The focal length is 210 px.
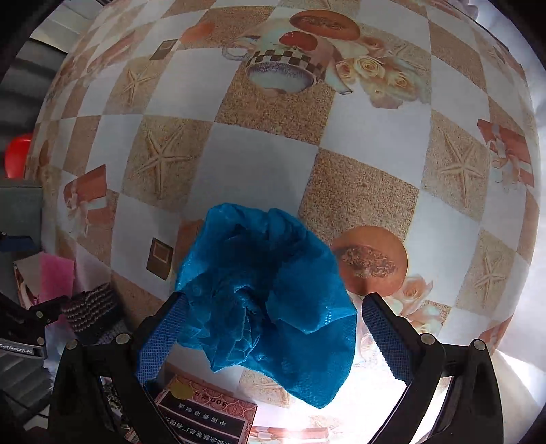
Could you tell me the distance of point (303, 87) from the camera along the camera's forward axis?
0.340 ft

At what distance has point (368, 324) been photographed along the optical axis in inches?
3.90

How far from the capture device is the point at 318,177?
10.9 centimetres

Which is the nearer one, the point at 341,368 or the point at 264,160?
the point at 341,368

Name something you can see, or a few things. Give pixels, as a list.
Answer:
- crumpled blue plastic cover [266, 300]

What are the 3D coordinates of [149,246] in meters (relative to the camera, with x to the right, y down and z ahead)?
(-0.087, 0.009, 0.127)

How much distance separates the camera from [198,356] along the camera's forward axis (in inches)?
5.25

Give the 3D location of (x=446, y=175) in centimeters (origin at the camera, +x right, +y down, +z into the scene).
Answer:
(10.9, -3.7, 9.8)

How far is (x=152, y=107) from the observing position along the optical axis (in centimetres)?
11.6

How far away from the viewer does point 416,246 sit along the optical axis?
106 millimetres

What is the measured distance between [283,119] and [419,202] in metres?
0.093

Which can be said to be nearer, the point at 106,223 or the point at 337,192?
the point at 337,192

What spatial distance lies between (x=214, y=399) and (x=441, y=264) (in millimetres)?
196

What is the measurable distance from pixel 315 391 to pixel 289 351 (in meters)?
0.027

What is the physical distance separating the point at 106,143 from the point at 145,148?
0.178ft

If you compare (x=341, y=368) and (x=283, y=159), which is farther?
(x=283, y=159)

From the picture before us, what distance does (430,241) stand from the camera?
10.4cm

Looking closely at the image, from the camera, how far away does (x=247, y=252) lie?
0.105 metres
